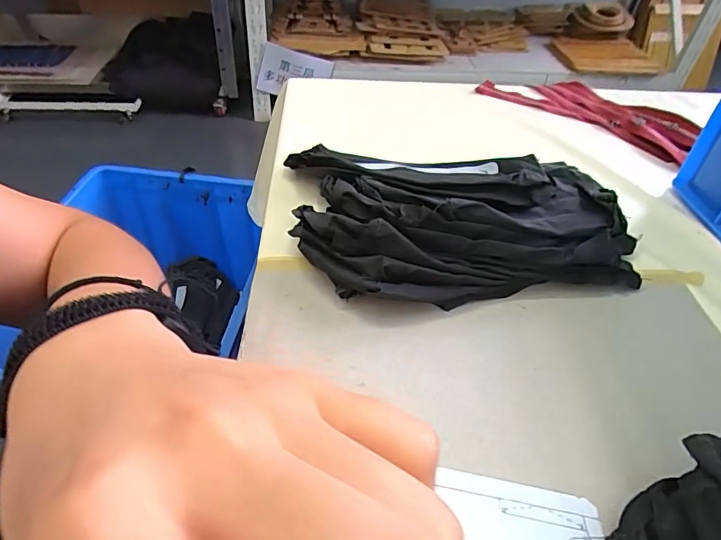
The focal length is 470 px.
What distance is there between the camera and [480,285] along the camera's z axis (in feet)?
1.204

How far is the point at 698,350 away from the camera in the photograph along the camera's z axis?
36.0 cm

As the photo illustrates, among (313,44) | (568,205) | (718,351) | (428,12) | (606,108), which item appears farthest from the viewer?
(428,12)

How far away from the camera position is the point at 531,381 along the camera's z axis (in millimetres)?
330

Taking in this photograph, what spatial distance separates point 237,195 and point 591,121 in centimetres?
81.6

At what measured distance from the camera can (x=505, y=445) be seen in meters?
0.293

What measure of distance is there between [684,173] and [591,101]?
199 millimetres

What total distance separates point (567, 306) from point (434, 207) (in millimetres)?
142

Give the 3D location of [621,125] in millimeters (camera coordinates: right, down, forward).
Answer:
(337, -188, 623)

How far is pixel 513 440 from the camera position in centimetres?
29.7

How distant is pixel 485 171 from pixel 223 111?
196.7cm

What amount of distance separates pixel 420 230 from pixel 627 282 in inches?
7.23

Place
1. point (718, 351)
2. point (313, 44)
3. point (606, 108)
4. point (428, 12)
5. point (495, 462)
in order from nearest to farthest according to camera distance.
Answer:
point (495, 462)
point (718, 351)
point (606, 108)
point (313, 44)
point (428, 12)

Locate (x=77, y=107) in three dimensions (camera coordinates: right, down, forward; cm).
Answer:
(-131.7, -75.9, 209.4)

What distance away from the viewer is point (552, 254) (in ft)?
1.202

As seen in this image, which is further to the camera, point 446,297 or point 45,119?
point 45,119

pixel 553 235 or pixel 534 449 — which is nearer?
pixel 534 449

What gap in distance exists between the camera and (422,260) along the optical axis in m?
0.347

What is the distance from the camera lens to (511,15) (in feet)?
8.066

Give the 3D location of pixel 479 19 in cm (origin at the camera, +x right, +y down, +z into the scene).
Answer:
(61.8, -131.1, 245.8)

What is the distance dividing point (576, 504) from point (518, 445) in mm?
41

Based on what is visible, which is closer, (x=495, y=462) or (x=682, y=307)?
(x=495, y=462)

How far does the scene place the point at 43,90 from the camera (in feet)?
6.921
